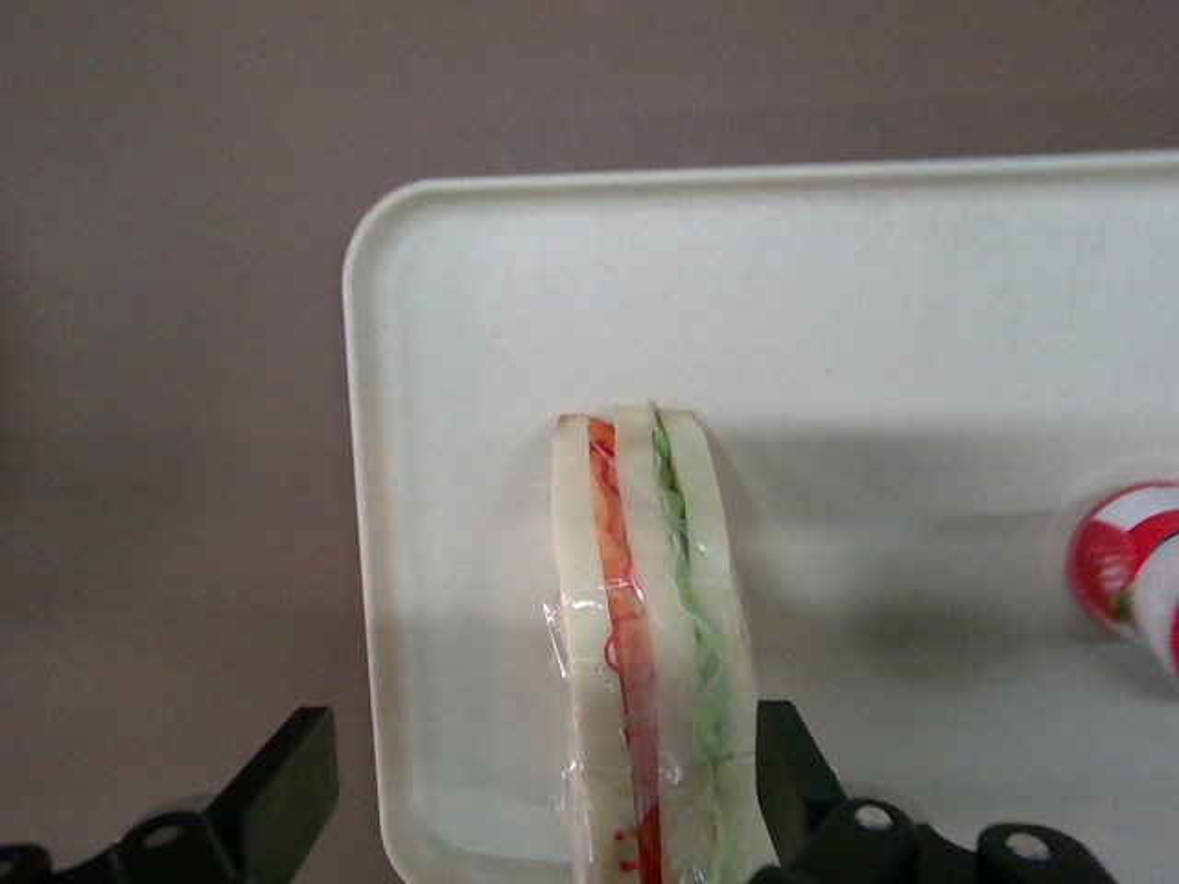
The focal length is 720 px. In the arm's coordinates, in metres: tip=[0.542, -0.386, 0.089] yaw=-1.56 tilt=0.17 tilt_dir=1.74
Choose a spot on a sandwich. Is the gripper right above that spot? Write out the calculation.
Sandwich: at (643, 628)
Where the gripper would land: (560, 642)
Gap right in the image ≈ 0.021 m
Gap up in the image ≈ 0.004 m
Image right, in the arm's axes = (cos(yaw), sin(yaw)) = (cos(-1.56), sin(-1.56)) = (0.011, -1.000)
Image up, in the arm's axes = (-sin(yaw), cos(yaw)) = (1.000, 0.011)
Move = gap right × image right + gap up × image up = 0.021 × (0.011, -1.000) + 0.004 × (1.000, 0.011) = (0.004, -0.021) m
Goal = tip + move = (0.542, -0.386) + (0.004, -0.021) = (0.546, -0.407) m
Length of the move = √(0.004² + (-0.021)²) = 0.021 m
Lined up (within 0.02 m)? 0.021 ≥ 0.02, so no
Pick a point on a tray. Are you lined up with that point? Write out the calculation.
Tray: at (885, 332)
Where the gripper would land: (560, 642)
Gap right in the image ≈ 0.090 m
Gap up in the image ≈ 0.076 m
Image right, in the arm's axes = (cos(yaw), sin(yaw)) = (cos(-1.56), sin(-1.56)) = (0.011, -1.000)
Image up, in the arm's axes = (-sin(yaw), cos(yaw)) = (1.000, 0.011)
Move = gap right × image right + gap up × image up = 0.090 × (0.011, -1.000) + 0.076 × (1.000, 0.011) = (0.077, -0.089) m
Goal = tip + move = (0.542, -0.386) + (0.077, -0.089) = (0.619, -0.475) m
Length of the move = √(0.077² + (-0.089)²) = 0.118 m
Lined up (within 0.02 m)? 0.118 ≥ 0.02, so no
